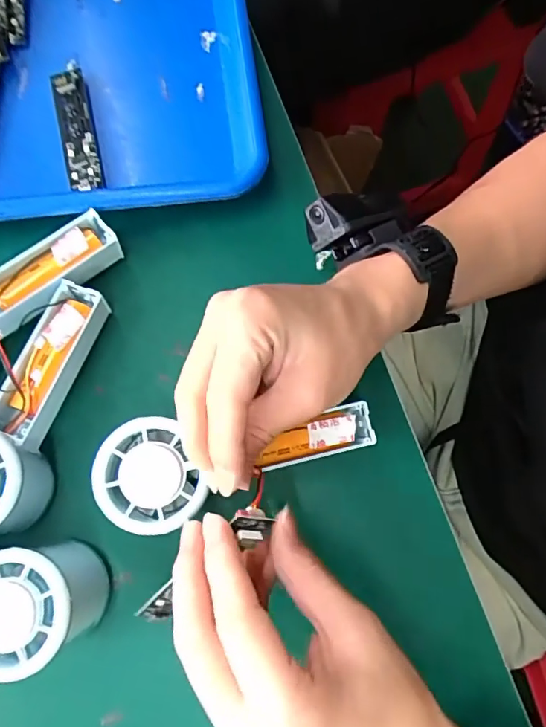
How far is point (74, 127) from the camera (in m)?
0.334
